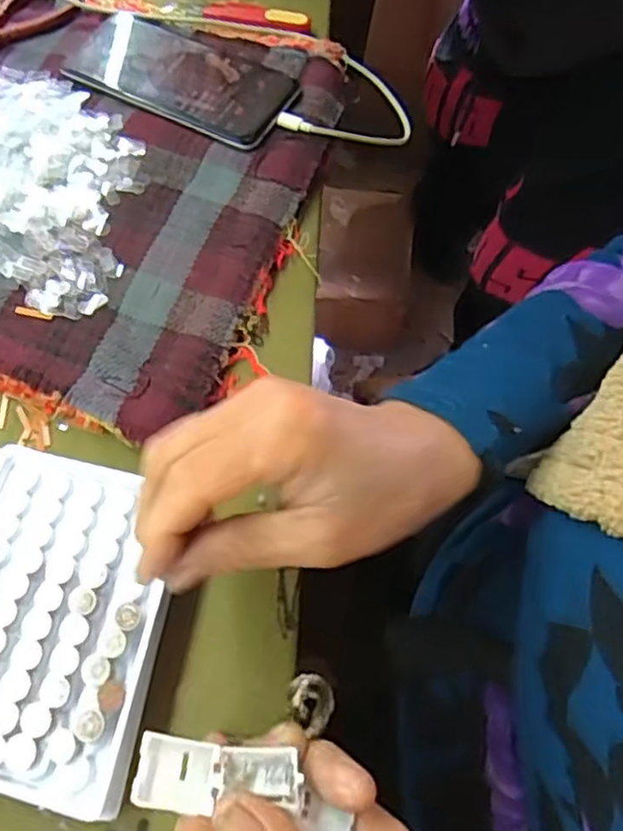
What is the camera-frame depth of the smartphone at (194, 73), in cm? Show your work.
Opposite edges: (84, 41), (278, 117)
Actual span parallel to the image plane ≈ 14.8 cm
Span in the image = √((278 − 84)² + (117 − 41)²) = 208 px
Focal length ≈ 680 px
Distance from the camera = focal length × actual span ÷ span in the image = 680 × 14.8 ÷ 208 = 48.4 cm
